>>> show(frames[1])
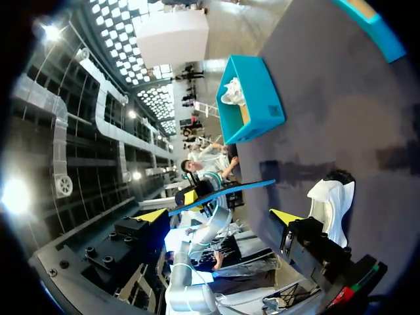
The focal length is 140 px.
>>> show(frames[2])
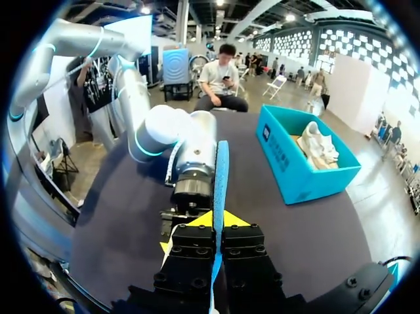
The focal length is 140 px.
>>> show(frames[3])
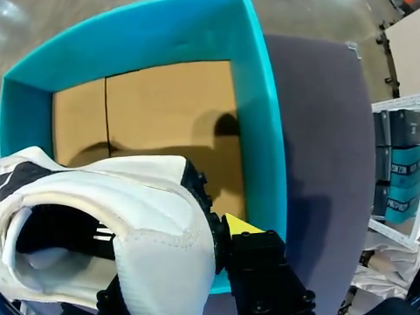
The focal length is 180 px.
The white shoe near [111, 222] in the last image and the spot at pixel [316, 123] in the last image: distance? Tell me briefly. Around 0.325 m.
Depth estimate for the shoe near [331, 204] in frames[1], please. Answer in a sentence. The camera is 0.197 m from the shoe near [331, 204] in frames[1].
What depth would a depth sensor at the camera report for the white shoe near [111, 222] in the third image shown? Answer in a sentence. It's about 0.057 m away.
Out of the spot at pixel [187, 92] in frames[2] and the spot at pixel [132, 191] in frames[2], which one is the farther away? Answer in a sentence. The spot at pixel [187, 92] in frames[2] is the more distant one.
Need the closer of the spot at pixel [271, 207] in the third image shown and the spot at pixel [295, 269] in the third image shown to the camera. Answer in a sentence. It's the spot at pixel [271, 207] in the third image shown.
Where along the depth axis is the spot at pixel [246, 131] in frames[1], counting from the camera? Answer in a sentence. It's roughly 0.499 m from the lens.
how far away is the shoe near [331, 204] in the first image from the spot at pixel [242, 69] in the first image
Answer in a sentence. My estimate is 0.491 m.
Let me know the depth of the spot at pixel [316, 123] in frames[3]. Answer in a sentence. It's 0.280 m away.
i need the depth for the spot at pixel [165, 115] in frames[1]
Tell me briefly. Close to 7.177 m.
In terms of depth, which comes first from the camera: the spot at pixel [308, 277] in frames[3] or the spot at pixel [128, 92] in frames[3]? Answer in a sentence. The nearer one is the spot at pixel [128, 92] in frames[3].
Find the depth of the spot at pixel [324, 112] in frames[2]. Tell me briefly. Approximately 3.650 m.
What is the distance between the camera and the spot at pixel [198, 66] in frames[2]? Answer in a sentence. The camera is 2.510 m from the spot at pixel [198, 66] in frames[2].
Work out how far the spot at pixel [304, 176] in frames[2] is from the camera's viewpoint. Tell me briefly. Estimated at 0.277 m.
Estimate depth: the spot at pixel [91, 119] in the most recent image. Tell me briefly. Around 0.263 m.
